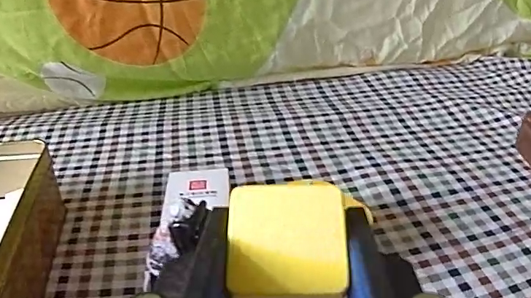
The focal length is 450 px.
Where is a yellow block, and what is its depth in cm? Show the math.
Pixel: (289, 236)
Edge pixels: (228, 251), (346, 251)
Size in the image = 346 - 228 = 118 px
Actual size ≈ 2.8 cm
Depth = focal length · actual size / size in the image = 450 · 2.8 / 118 = 10.7 cm
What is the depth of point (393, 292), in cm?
8.2
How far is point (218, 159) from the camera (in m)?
0.348
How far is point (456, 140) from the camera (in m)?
0.368
